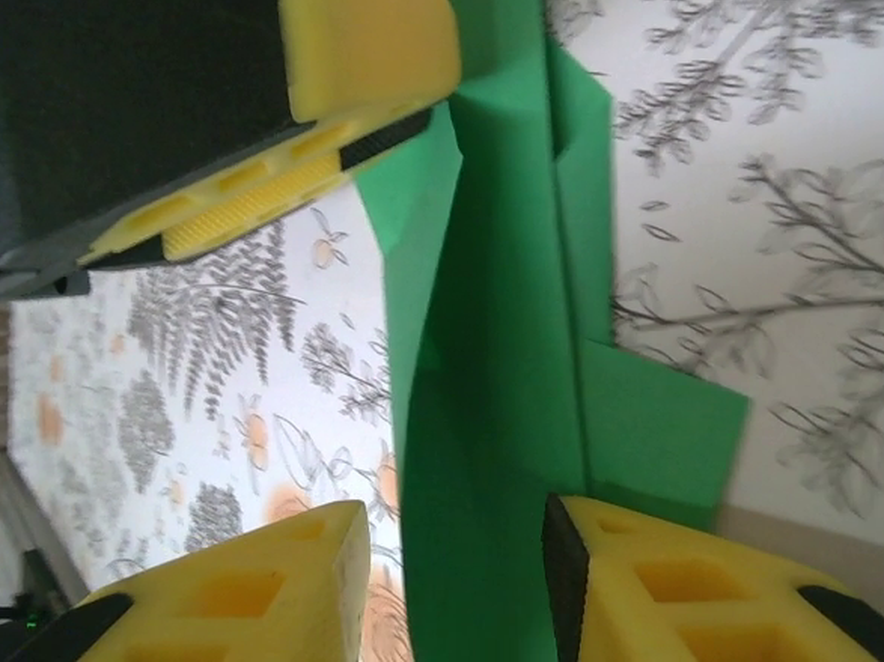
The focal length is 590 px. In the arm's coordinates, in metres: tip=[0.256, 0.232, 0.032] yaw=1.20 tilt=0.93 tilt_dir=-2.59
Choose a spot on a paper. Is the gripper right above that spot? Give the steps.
Paper: pixel (494, 363)
Where the gripper would land: (529, 502)
Offset right in the image ≈ -0.007 m
Offset up in the image ≈ 0.025 m
Image right, in the arm's axes = (cos(yaw), sin(yaw)) = (cos(1.20), sin(1.20)) = (0.362, 0.932)
Image up, in the arm's axes = (-sin(yaw), cos(yaw)) = (-0.932, 0.362)
Move = offset right × image right + offset up × image up = -0.007 × (0.362, 0.932) + 0.025 × (-0.932, 0.362) = (-0.026, 0.003) m
Goal = tip + move = (0.256, 0.232) + (-0.026, 0.003) = (0.230, 0.235) m
Length of the move = √((-0.026)² + 0.003²) = 0.026 m
Lined up (within 0.02 m)? 0.026 ≥ 0.02, so no
